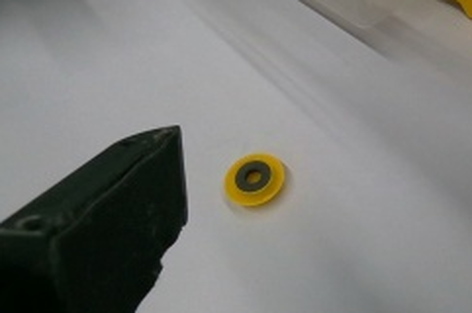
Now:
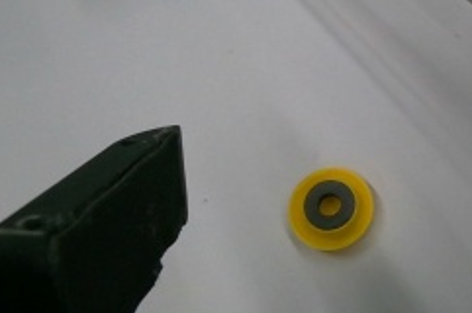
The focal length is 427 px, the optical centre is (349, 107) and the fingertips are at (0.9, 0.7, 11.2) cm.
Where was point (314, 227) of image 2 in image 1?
[241, 191]
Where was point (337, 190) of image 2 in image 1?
[259, 167]
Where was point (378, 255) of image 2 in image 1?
[291, 209]
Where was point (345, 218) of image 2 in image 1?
[263, 184]
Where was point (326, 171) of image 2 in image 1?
[252, 155]
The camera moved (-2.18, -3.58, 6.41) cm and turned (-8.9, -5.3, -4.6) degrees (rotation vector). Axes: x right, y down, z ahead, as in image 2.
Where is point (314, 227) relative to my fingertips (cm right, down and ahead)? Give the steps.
Match in image 1: (241, 191)
Lens distortion: small
Without the rotation = (241, 191) rotated by (8.9, 5.3, 4.6) degrees = (280, 116)
Disparity in y = 116 - 227 = -111 px
Pixels from centre = 116 - 107 = 9 px
Depth = (focal length * move down - pixels from centre * move ahead) / disparity = (427 * (-3.58) - 9 * 6.41) / (-111) = (-1528.66 - 57.69) / (-111) = -1586.35 / (-111) = 14.3 cm
Right of the camera = (x - centre x) * depth / focal length = (314 - 349) * 14.3 / 427 = -1.2 cm
Down from the camera = (y - centre y) * depth / focal length = (227 - 107) * 14.3 / 427 = 4.0 cm
Offset = (right, down, depth) - fingertips = (-1.2, 4.0, 14.3) - (0.9, 0.7, 11.2) = (-2.1, 3.3, 3.1) cm
If I closed now, would that point be between the fingertips? no
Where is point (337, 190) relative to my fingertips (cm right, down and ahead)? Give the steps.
Match in image 1: (259, 167)
Lens distortion: small
Without the rotation = (259, 167) rotated by (8.9, 5.3, 4.6) degrees = (298, 94)
Disparity in y = 94 - 190 = -96 px
Pixels from centre = 94 - 107 = -13 px
Depth = (focal length * move down - pixels from centre * move ahead) / disparity = (427 * (-3.58) - (-13) * 6.41) / (-96) = (-1528.66 - (-83.33)) / (-96) = -1445.33 / (-96) = 15.1 cm
Right of the camera = (x - centre x) * depth / focal length = (337 - 349) * 15.1 / 427 = -0.4 cm
Down from the camera = (y - centre y) * depth / focal length = (190 - 107) * 15.1 / 427 = 2.9 cm
Offset = (right, down, depth) - fingertips = (-0.4, 2.9, 15.1) - (0.9, 0.7, 11.2) = (-1.3, 2.2, 3.9) cm
If I closed now, would that point be between the fingertips? no
